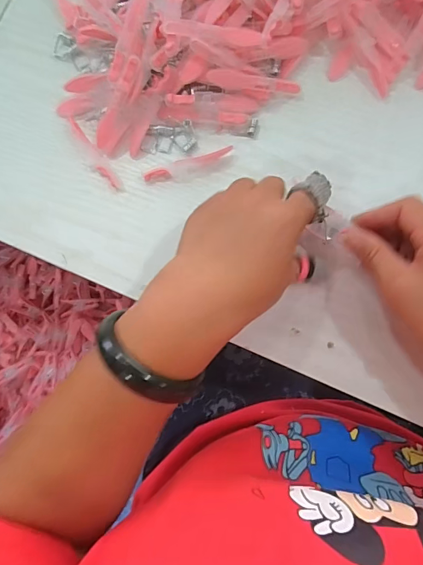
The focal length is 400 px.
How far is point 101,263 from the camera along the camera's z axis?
0.333m

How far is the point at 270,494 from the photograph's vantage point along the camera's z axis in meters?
0.237

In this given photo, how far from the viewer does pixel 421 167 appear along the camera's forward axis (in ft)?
1.043

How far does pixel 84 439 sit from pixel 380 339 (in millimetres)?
219

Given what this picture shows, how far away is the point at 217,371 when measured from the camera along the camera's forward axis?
46.0 cm

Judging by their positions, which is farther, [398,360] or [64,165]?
[64,165]

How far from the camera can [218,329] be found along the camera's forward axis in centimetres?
23.1

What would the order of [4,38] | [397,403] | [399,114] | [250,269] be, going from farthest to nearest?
[4,38] > [399,114] > [397,403] > [250,269]

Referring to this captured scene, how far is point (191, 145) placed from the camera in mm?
339

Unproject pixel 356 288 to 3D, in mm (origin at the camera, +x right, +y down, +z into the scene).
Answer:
(112, 5, 305)

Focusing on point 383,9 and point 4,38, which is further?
point 4,38

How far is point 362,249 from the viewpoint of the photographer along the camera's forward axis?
0.274 meters

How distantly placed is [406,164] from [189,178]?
6.99 inches

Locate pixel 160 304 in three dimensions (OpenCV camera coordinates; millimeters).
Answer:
(-28, 12, 221)

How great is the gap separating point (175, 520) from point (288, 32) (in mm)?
364

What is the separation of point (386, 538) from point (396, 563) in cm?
1.1

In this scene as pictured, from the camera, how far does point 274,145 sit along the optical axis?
0.334 m

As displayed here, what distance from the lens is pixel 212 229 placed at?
9.49 inches

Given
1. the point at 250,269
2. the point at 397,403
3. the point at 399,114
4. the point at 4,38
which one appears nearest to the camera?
the point at 250,269

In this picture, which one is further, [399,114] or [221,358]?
[221,358]

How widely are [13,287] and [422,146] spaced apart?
0.745 m

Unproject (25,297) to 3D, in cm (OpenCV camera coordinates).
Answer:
(-37.1, 3.0, 79.4)

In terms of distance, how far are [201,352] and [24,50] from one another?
352 millimetres
